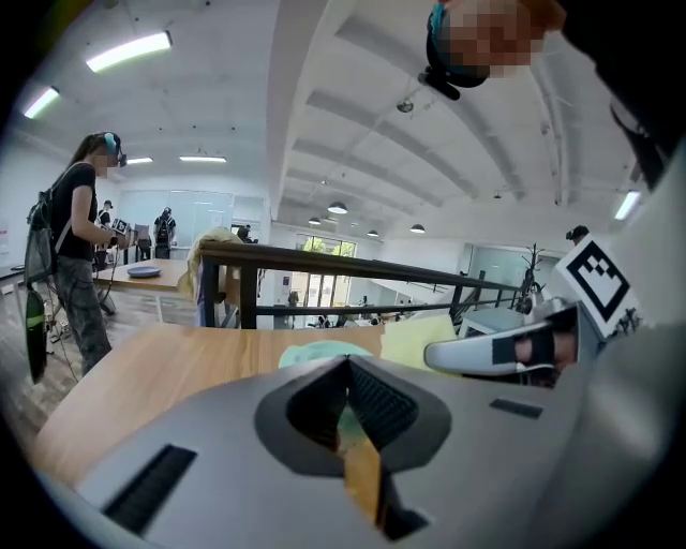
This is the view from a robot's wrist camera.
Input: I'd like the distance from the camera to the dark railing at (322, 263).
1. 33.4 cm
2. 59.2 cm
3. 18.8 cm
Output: 2.
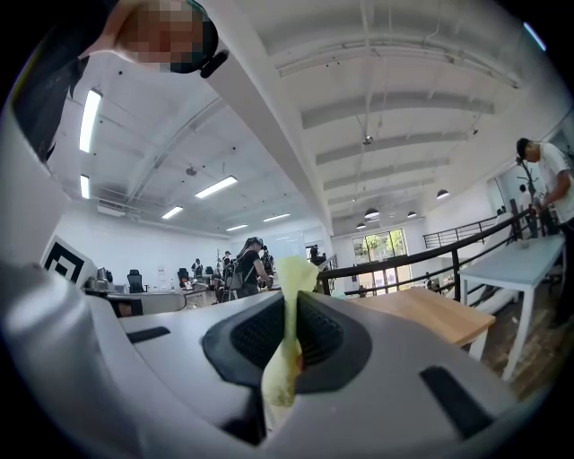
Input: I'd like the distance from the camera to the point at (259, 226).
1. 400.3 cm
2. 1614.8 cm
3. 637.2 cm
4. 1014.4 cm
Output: 3.
